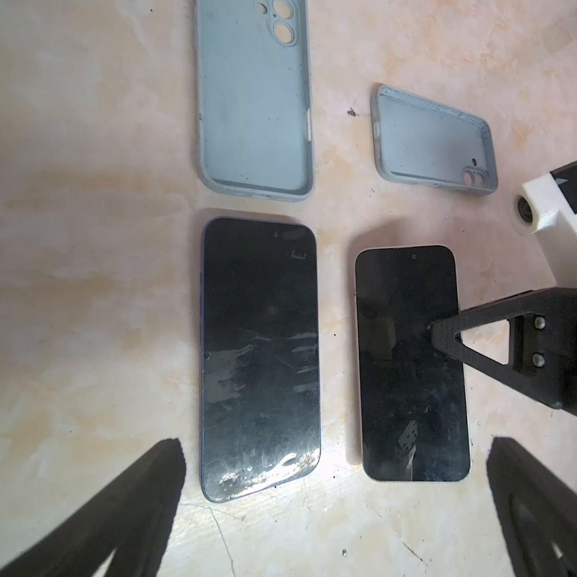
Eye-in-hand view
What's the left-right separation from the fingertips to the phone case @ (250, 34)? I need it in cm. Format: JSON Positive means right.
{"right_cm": -5.3}

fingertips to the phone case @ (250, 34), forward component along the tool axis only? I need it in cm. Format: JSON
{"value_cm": 19.9}

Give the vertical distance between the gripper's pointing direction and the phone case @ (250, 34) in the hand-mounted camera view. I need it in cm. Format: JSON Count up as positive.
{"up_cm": 12.5}

